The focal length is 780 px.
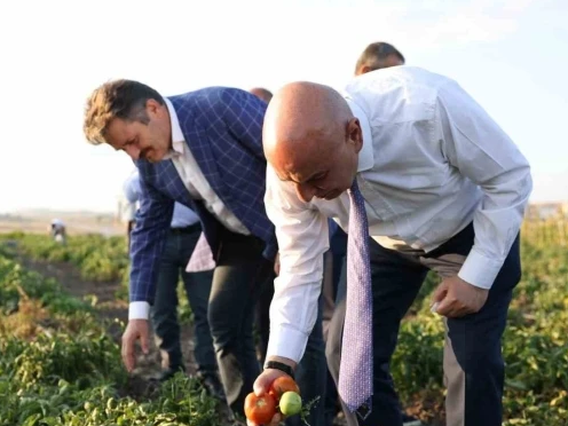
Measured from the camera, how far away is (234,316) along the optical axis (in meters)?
3.50

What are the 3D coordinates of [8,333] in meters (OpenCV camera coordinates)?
(-1.91, 0.84, 5.34)

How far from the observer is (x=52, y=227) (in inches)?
1241

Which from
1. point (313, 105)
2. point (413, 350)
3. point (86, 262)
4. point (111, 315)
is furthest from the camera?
point (86, 262)

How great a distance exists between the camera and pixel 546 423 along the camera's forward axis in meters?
3.79

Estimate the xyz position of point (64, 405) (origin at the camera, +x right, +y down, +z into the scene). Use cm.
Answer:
(-89, 79, 315)

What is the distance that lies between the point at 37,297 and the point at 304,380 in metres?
6.17

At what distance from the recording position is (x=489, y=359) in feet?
8.77

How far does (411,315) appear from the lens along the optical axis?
8.63 metres

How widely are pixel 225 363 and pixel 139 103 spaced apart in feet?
4.13

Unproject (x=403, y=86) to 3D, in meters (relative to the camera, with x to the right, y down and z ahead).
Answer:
(0.38, -0.40, 2.47)

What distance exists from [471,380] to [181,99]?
1.69 metres

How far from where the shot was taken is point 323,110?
212cm

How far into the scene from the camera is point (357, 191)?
2465 mm

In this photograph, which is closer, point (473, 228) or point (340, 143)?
point (340, 143)

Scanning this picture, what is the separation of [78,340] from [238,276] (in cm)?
145

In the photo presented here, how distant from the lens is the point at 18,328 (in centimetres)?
590

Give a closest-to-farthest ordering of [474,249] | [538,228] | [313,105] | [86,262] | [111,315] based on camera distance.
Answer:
[313,105]
[474,249]
[111,315]
[86,262]
[538,228]

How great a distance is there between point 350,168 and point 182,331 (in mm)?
6119

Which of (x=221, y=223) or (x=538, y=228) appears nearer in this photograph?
(x=221, y=223)

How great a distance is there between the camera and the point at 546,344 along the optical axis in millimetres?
4885

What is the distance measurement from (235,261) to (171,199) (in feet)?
1.51

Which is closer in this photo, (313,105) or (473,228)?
(313,105)
